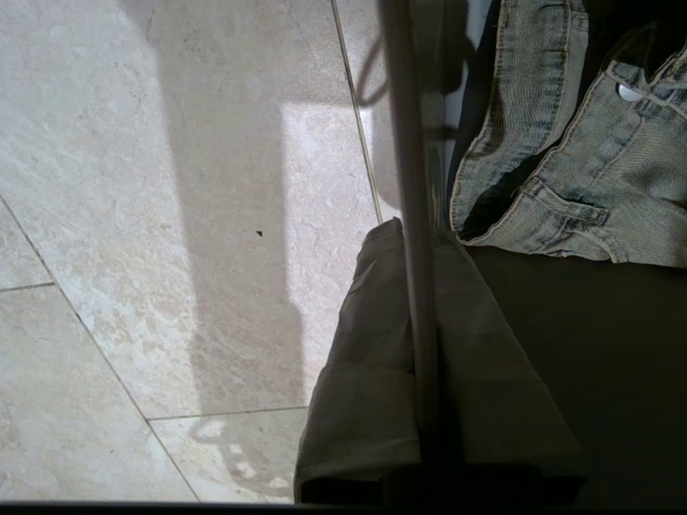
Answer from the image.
> Is the spot at (x=285, y=310) more in the foreground than the spot at (x=149, y=104)?
No.
> the spot at (x=246, y=249) further from lens than the spot at (x=225, y=491)
No.
> How far from the spot at (x=103, y=364) is the spot at (x=68, y=371)?
5.0 cm.
> I need to know if the spot at (x=68, y=371) is closer than 20 cm to the camera.
No.
> Would you say the spot at (x=103, y=364) lies more than 20 cm from where the camera is?
Yes.
> Say the depth of the spot at (x=245, y=240).
43.5 cm.
> Roughly how far is the spot at (x=225, y=491) from the spot at (x=149, y=104) in the actual scene?
52.0 cm.
